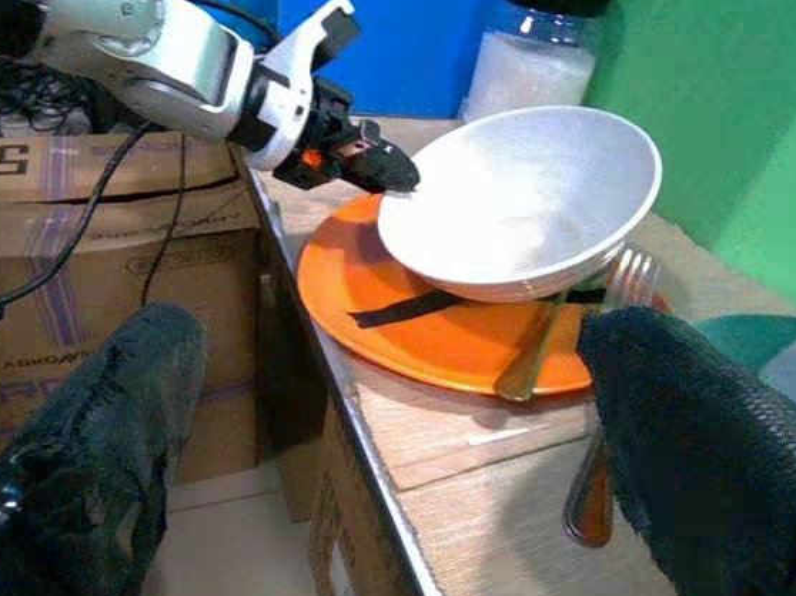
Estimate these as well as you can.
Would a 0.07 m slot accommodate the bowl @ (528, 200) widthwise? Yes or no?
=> no
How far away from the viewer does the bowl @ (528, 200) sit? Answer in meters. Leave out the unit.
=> 0.392
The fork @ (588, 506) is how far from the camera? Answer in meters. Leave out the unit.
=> 0.257
